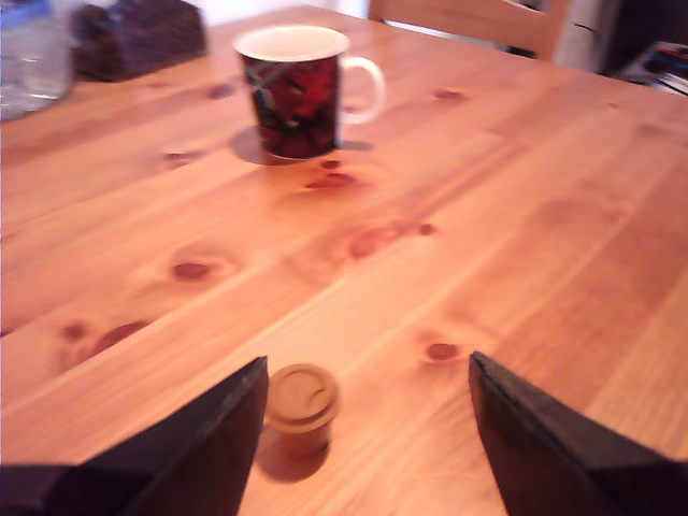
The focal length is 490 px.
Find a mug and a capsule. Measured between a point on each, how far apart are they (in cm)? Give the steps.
Mug: pixel (296, 88), depth ≈ 34.9 cm
Capsule: pixel (301, 400), depth ≈ 18.3 cm
Gap in the image plane ≈ 17.5 cm
Depth gap = 34.9 − 18.3 = 16.6 cm
Straight-line distance = √(gap in the image plane² + depth gap²) = √(17.5² + 16.6²) = 24.1 cm
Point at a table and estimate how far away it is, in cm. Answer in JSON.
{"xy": [516, 237], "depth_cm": 30.9}
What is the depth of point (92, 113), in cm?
46.4
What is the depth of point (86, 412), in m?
0.215
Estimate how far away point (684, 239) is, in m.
0.305
